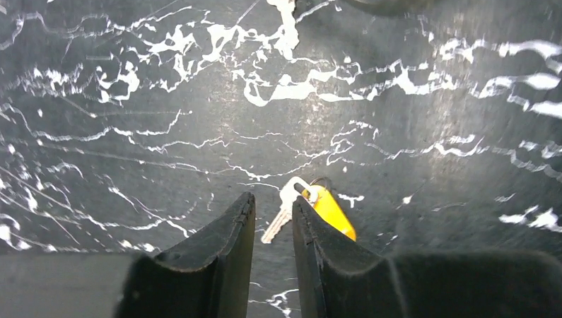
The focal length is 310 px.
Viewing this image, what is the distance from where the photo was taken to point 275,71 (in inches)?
8.48

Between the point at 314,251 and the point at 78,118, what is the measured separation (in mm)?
267

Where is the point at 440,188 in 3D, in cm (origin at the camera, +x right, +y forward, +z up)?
(9.8, 18.8, -1.8)

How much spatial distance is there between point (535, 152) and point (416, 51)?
90mm

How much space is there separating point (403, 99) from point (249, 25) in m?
0.119

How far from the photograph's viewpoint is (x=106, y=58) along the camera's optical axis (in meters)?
0.254

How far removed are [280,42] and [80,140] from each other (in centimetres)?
19.1

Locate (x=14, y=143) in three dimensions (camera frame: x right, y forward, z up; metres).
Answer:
(-0.252, 0.282, 0.015)

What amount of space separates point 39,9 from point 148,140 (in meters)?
0.170

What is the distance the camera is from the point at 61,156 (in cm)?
26.7

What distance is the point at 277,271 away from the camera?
215mm

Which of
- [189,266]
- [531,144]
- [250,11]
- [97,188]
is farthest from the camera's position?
[97,188]

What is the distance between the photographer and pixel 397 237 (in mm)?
194

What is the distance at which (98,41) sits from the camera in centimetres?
25.6

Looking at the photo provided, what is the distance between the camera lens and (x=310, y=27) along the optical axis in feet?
0.685

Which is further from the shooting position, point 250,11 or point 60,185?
point 60,185

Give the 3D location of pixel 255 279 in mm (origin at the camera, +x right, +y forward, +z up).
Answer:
(-18, 219, -87)

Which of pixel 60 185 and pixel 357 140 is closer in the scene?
pixel 357 140

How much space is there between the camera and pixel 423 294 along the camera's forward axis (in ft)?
0.102

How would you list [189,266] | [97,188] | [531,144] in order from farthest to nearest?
[97,188], [531,144], [189,266]

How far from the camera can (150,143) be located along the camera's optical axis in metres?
0.242

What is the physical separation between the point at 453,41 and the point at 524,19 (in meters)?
0.038

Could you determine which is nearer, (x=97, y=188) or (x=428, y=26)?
(x=428, y=26)
